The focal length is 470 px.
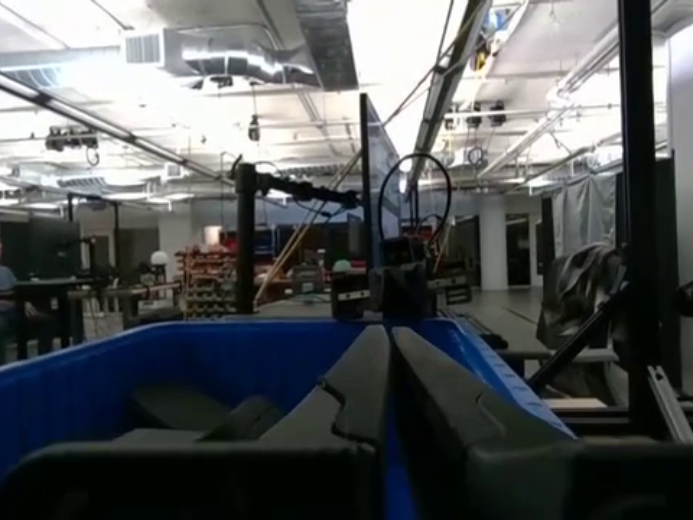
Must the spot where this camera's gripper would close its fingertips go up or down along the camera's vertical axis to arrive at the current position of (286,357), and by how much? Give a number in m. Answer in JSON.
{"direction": "down", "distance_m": 0.114}

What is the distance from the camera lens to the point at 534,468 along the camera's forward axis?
42 millimetres

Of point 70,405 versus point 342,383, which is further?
point 70,405

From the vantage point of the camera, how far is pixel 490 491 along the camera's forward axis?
52 mm

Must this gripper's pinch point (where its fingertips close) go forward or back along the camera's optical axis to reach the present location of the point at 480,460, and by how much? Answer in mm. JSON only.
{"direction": "back", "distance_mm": 55}

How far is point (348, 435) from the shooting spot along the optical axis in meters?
0.059

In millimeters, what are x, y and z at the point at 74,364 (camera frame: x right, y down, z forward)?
(-281, 108, 478)

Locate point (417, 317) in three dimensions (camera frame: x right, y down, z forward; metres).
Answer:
(0.100, 0.080, 0.653)

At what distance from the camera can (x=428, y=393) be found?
2.88 inches

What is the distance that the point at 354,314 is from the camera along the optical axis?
0.673 meters

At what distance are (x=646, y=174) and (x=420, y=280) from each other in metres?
0.354

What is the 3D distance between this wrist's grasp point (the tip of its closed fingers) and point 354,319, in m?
0.538

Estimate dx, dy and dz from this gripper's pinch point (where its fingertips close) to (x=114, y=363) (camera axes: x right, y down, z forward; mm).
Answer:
(-282, 101, 434)

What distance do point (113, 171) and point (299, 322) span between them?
5.199 meters

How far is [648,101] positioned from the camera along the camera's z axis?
2.138 feet

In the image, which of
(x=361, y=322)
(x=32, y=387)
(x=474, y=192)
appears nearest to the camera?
(x=32, y=387)

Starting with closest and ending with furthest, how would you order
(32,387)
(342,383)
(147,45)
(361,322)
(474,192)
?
(342,383), (32,387), (361,322), (147,45), (474,192)

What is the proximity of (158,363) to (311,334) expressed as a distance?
0.210m

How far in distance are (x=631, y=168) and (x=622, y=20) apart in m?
0.207

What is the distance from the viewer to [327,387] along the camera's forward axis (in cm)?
7.2

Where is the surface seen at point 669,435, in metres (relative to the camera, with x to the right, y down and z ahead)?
(0.439, 0.239, 0.627)

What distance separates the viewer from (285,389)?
641 mm

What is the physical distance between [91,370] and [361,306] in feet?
1.147

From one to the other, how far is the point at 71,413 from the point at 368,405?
1.663 ft

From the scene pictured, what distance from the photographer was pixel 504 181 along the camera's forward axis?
509.8 centimetres

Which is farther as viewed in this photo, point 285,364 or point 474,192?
point 474,192

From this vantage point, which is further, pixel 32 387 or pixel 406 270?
pixel 406 270
